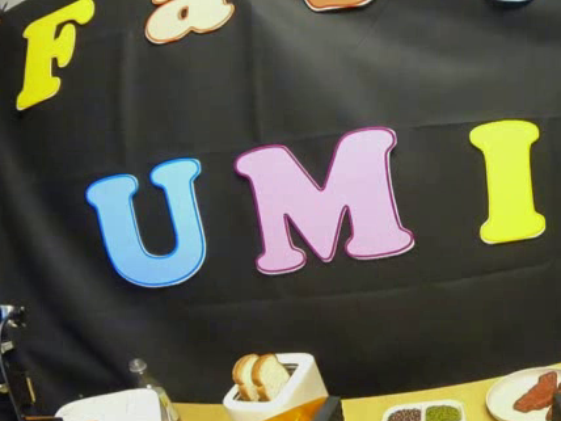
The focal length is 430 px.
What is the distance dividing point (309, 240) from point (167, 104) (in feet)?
1.637

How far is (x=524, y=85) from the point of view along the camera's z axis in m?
0.770

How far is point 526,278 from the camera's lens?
0.791 meters

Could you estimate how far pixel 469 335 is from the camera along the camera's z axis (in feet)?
2.715

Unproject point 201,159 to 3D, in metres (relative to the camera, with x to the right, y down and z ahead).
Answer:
(-0.187, -0.127, 0.948)

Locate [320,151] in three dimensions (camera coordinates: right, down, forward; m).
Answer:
(0.082, -0.140, 0.882)

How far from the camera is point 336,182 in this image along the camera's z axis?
87.8 centimetres

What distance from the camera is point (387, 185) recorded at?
852mm

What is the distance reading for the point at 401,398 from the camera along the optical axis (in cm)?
75.3

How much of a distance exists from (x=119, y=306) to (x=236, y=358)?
13.33 inches

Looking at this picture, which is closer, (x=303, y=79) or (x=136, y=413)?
(x=136, y=413)

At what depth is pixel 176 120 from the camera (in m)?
0.959

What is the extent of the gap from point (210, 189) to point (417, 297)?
1.737 ft

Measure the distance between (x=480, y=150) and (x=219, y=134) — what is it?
1.888ft

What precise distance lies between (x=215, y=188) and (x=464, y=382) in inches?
29.91

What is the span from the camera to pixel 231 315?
956 mm

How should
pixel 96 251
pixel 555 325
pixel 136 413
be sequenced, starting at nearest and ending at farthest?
pixel 136 413
pixel 555 325
pixel 96 251

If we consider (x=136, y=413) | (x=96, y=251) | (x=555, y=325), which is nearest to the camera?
(x=136, y=413)

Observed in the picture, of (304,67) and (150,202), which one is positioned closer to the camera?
(304,67)

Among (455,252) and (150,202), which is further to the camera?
(150,202)

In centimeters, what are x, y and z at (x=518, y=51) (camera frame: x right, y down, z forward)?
(50.1, -41.7, 76.9)

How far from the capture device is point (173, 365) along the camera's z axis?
100.8 cm

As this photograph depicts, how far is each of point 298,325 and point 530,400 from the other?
0.522 m
